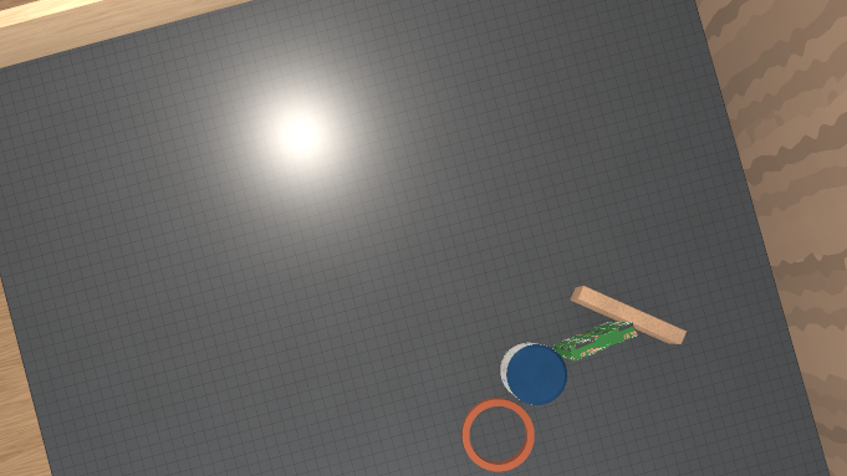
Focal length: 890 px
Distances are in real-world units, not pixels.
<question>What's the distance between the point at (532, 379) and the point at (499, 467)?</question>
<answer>Approx. 15.1 cm</answer>
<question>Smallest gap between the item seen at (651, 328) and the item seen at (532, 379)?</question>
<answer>Approx. 7.3 cm</answer>
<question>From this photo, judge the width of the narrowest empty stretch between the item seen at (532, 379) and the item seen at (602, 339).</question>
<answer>Approx. 0.7 cm</answer>
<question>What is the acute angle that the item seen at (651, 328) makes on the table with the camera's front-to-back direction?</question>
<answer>Approx. 65 deg</answer>
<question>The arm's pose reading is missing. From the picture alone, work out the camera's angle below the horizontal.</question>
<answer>Approx. 85 deg</answer>
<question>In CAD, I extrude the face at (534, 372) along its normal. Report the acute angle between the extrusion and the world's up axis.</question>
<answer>Approx. 0 deg</answer>
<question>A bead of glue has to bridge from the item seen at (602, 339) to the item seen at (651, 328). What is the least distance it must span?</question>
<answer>Approx. 0.6 cm</answer>
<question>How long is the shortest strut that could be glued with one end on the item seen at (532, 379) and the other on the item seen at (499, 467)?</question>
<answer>Approx. 0.9 cm</answer>
